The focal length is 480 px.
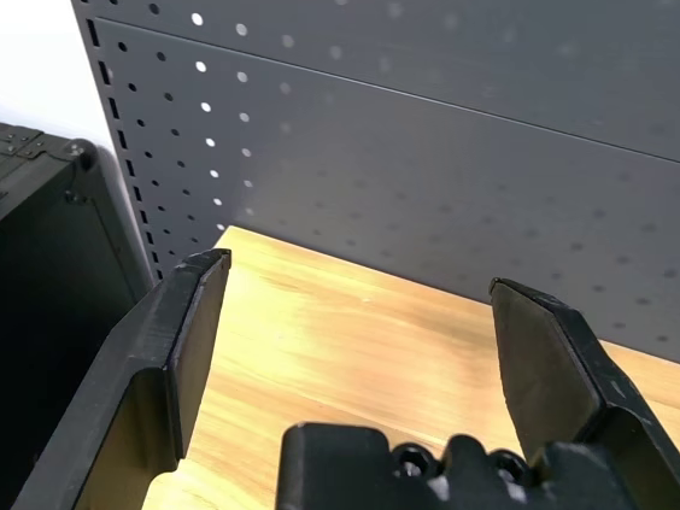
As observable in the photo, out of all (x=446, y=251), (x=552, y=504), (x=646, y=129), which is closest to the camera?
(x=552, y=504)

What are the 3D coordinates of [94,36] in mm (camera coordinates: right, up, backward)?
(-131, 116, -251)

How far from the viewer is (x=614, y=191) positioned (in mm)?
222

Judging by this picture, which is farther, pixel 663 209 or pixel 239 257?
pixel 239 257

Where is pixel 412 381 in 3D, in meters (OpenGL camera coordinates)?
(0.039, -0.068, -0.253)

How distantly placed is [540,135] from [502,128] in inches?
0.67

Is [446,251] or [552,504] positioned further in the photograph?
[446,251]

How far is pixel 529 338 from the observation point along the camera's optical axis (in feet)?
0.333

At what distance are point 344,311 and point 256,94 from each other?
13.0 cm

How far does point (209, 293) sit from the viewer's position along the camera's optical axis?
0.104 metres

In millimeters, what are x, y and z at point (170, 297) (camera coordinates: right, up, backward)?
(-34, -9, -95)

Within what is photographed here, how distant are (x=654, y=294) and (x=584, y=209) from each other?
0.237 feet

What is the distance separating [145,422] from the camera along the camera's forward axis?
0.081 m

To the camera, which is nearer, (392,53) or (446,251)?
(392,53)

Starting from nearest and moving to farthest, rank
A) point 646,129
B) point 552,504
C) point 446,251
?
point 552,504 < point 646,129 < point 446,251

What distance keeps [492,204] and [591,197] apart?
46mm

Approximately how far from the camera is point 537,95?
201 mm

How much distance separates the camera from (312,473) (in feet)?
0.197

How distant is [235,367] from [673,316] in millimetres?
244

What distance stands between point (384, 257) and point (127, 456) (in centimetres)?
23.2

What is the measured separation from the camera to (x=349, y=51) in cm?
21.2

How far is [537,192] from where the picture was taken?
0.234 metres

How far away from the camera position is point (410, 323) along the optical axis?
27.7cm
